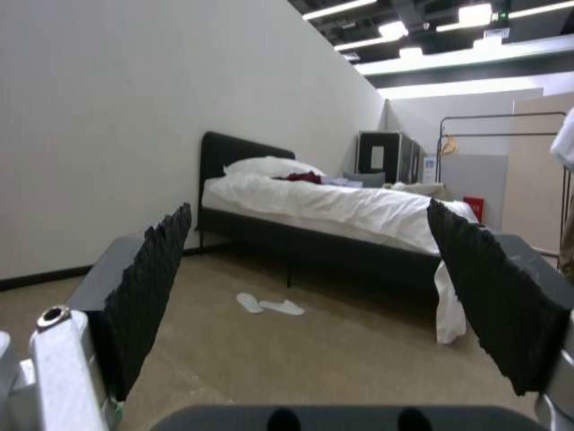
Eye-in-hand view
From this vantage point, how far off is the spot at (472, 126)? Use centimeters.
I'd say 523.3 cm.
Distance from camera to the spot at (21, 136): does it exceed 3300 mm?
No
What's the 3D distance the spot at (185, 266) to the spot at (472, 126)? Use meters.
They're about 5.373 m apart.
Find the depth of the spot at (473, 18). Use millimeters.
Somewhere near 6132 mm.
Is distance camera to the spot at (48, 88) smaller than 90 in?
Yes
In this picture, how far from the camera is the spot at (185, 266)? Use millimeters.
About 2203 mm.
